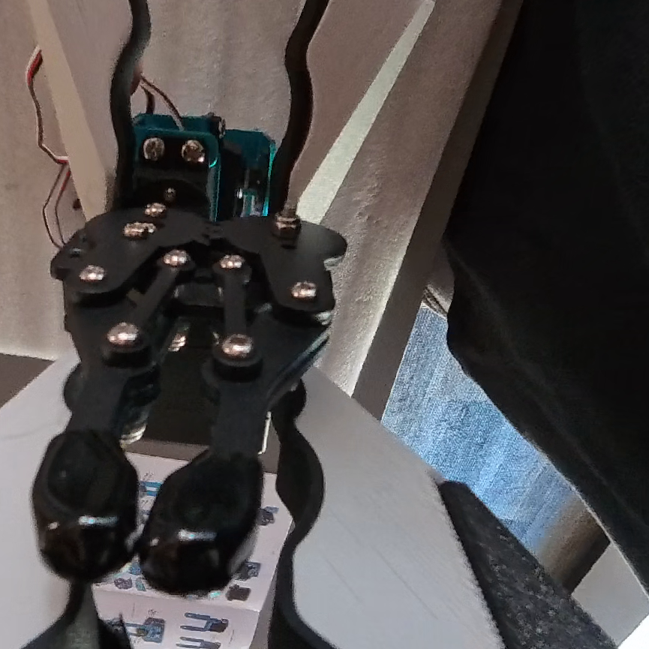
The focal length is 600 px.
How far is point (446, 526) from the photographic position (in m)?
0.087

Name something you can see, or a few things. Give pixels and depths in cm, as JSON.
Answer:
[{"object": "printed sheet", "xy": [187, 630], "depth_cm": 62.4}]

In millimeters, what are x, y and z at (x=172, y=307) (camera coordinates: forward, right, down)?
(106, -29, -2)

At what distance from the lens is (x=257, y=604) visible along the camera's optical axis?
0.612 metres

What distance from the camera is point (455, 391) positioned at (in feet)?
6.227

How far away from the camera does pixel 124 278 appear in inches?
3.99

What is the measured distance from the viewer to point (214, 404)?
0.080 m

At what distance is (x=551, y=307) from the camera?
0.346 m

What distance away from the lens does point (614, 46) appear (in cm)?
29.5

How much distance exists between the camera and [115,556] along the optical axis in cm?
5.9
